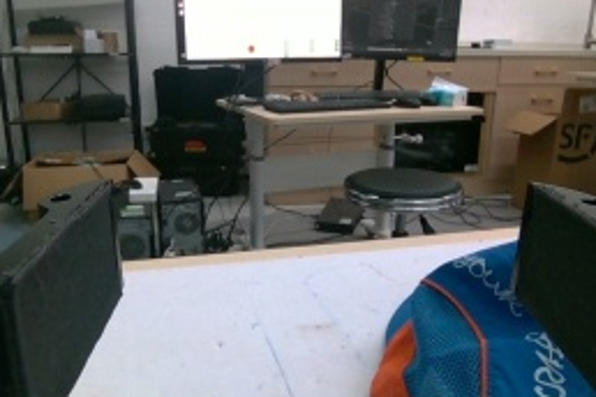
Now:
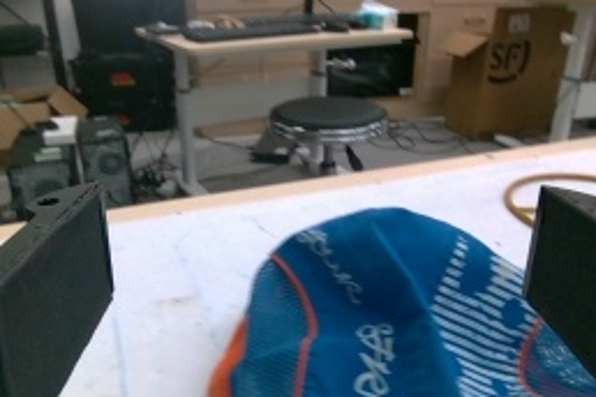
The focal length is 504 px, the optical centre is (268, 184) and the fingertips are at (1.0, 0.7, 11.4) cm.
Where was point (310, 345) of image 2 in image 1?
[488, 343]
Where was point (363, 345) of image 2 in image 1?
[536, 344]
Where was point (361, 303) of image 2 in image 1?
[522, 316]
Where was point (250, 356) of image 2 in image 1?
[427, 355]
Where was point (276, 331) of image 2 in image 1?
[447, 335]
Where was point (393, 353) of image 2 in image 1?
[563, 353]
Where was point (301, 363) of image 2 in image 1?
[484, 356]
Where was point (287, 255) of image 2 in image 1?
[441, 279]
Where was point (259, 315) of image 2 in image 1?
[428, 324]
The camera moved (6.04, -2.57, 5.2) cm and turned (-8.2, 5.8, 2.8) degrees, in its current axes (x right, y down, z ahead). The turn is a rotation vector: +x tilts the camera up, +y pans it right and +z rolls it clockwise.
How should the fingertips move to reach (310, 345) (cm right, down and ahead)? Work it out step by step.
Match in image 1: (488, 343)
Lens distortion: small
Without the rotation = (488, 343) rotated by (8.2, -5.8, -2.8) degrees = (429, 253)
Shift in x = 429 - 310 = 119 px
Pixels from centre = 429 - 268 = 161 px
Depth = (focal length * move right - pixels from centre * move ahead) / shift = (504 * 6.04 - 161 * 5.2) / 119 = (3044.16 - 837.2) / 119 = 2206.96 / 119 = 18.5 cm
Right of the camera = (x - centre x) * depth / focal length = (310 - 268) * 18.5 / 504 = 1.5 cm
Down from the camera = (y - centre y) * depth / focal length = (345 - 184) * 18.5 / 504 = 5.9 cm
Offset = (right, down, depth) - fingertips = (1.5, 5.9, 18.5) - (1.0, 0.7, 11.4) = (0.5, 5.2, 7.1) cm
Would closing now pinch that exact spot? no
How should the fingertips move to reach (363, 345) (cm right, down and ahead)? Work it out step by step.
Match in image 1: (536, 344)
Lens distortion: small
Without the rotation = (536, 344) rotated by (8.2, -5.8, -2.8) degrees = (472, 251)
Shift in x = 472 - 363 = 109 px
Pixels from centre = 472 - 268 = 204 px
Depth = (focal length * move right - pixels from centre * move ahead) / shift = (504 * 6.04 - 204 * 5.2) / 109 = (3044.16 - 1060.8) / 109 = 1983.36 / 109 = 18.2 cm
Right of the camera = (x - centre x) * depth / focal length = (363 - 268) * 18.2 / 504 = 3.4 cm
Down from the camera = (y - centre y) * depth / focal length = (345 - 184) * 18.2 / 504 = 5.8 cm
Offset = (right, down, depth) - fingertips = (3.4, 5.8, 18.2) - (1.0, 0.7, 11.4) = (2.4, 5.1, 6.8) cm
Would closing now pinch that exact spot? no
